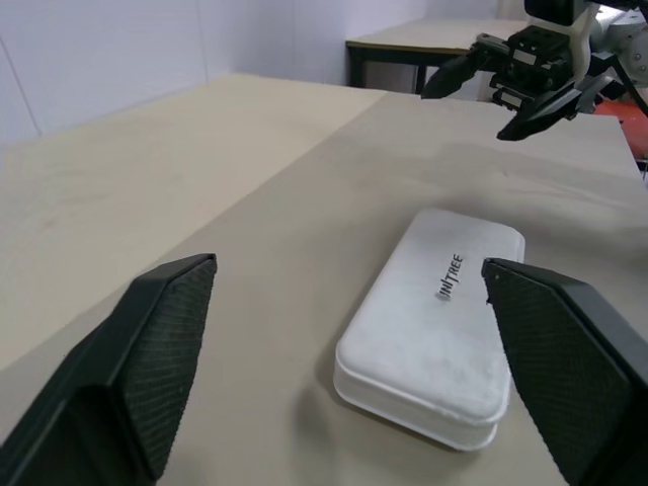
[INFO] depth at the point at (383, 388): 184 millimeters.
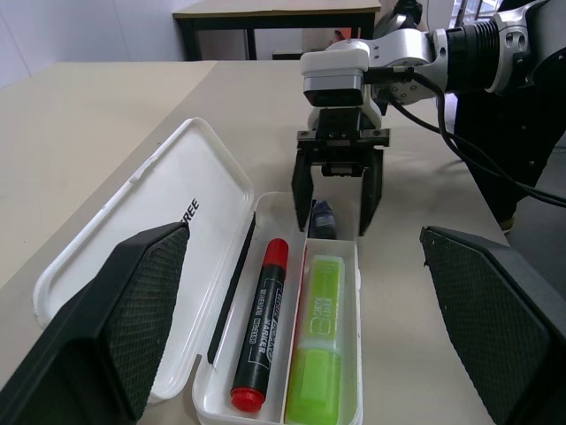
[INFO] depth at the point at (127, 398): 64 millimeters.
